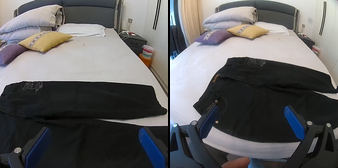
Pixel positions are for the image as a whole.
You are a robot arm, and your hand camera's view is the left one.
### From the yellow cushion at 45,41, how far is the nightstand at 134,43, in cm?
135.1cm

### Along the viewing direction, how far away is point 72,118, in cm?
31.2cm

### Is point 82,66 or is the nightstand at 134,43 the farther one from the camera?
the nightstand at 134,43

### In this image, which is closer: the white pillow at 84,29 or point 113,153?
point 113,153

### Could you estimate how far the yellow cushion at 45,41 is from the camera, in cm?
85.0cm

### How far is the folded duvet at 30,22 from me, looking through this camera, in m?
1.080m

